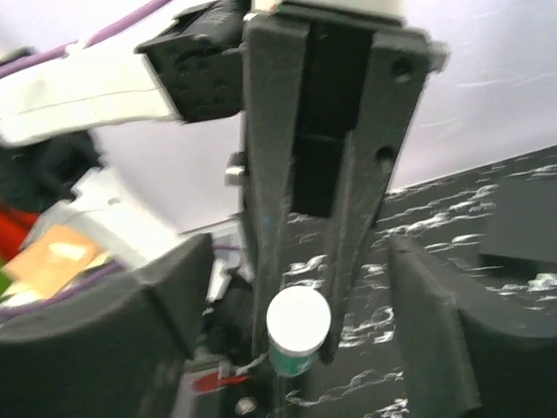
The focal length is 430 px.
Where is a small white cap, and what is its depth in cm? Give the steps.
Position in the image: (297, 312)
Endpoints: (298, 286), (298, 355)
Size in pixels = 355 - 286 = 69 px
True size ≈ 2.1 cm
Distance from the camera = focal length × true size / size in pixels = 430 × 2.1 / 69 = 13.1 cm
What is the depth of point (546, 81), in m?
0.723
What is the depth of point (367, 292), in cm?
62.7
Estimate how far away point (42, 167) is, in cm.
36.8
